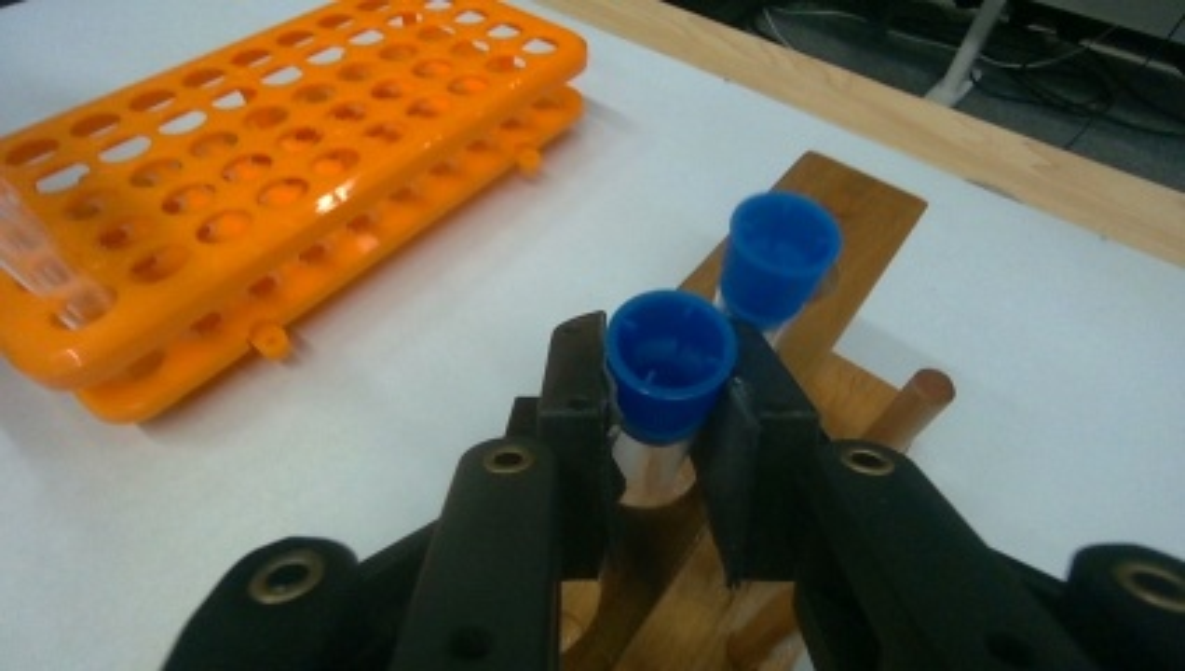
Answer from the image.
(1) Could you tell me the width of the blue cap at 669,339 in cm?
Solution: 1.6 centimetres
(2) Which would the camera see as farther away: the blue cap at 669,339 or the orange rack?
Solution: the orange rack
